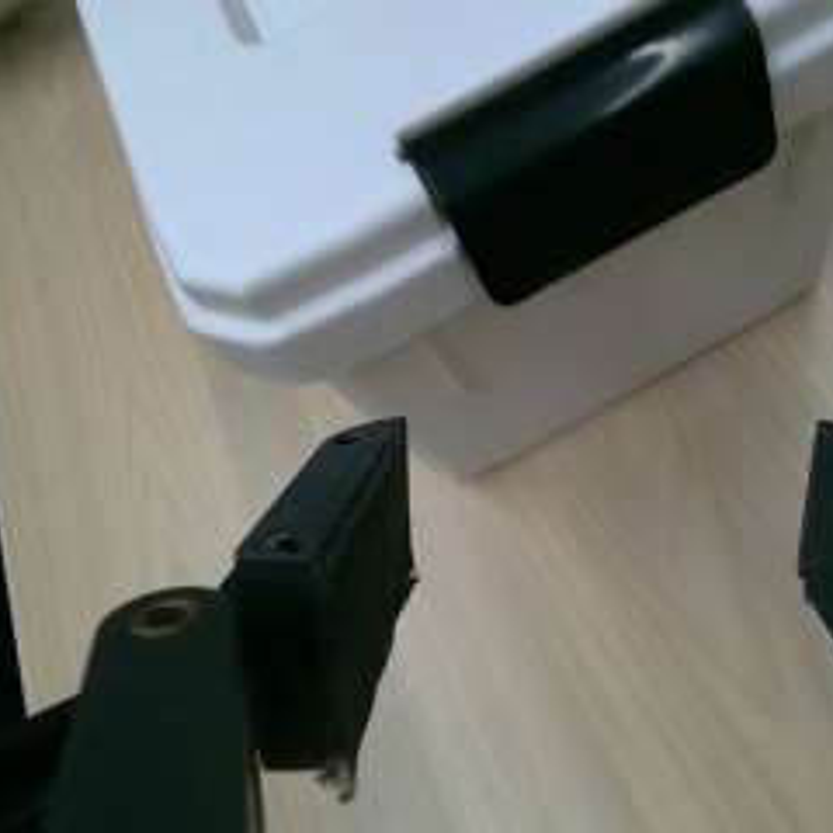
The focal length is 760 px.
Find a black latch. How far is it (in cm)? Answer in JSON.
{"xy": [629, 130], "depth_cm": 13.9}
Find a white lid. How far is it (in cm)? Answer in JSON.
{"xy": [265, 91], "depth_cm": 15.6}
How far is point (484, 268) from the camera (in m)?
0.144
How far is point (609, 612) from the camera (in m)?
0.245
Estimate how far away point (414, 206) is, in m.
0.138
